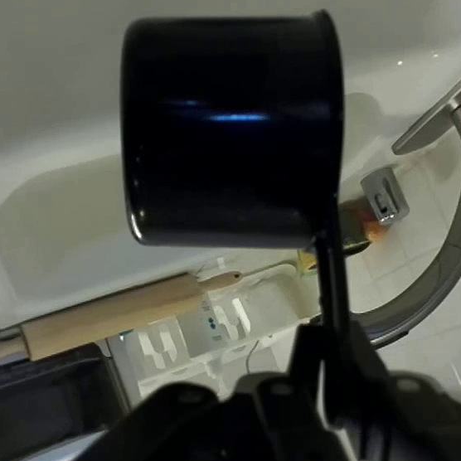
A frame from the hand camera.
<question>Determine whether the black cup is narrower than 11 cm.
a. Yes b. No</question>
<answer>a. Yes</answer>
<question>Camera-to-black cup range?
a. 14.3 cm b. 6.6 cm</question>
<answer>a. 14.3 cm</answer>
